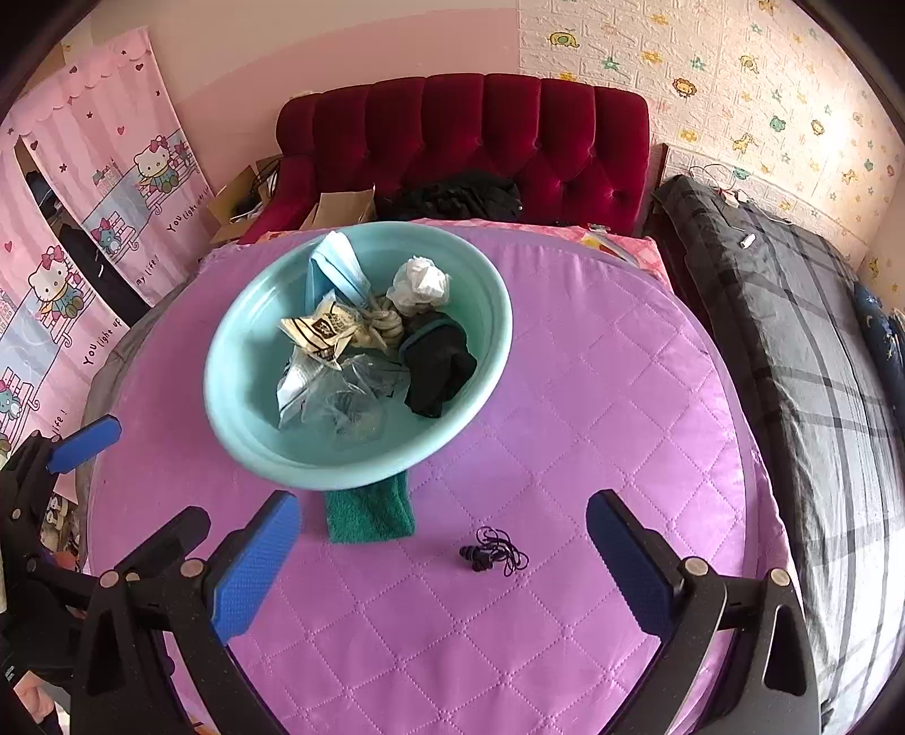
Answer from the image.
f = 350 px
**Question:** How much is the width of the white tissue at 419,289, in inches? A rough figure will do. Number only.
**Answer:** 2

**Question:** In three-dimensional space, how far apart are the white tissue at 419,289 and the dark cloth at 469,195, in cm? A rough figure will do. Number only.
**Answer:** 73

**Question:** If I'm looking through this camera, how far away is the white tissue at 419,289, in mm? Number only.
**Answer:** 281

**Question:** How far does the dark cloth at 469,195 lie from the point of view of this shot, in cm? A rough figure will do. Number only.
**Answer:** 85

